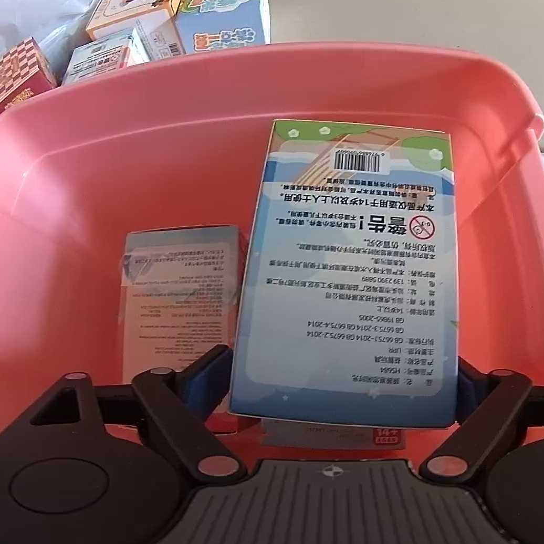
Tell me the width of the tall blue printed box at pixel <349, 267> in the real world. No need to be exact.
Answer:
3 in.
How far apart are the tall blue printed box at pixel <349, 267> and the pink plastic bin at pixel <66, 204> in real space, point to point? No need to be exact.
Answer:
8 in.
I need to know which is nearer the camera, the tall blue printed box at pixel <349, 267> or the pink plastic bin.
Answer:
The tall blue printed box.
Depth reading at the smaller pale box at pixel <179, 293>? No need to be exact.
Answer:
8 in.
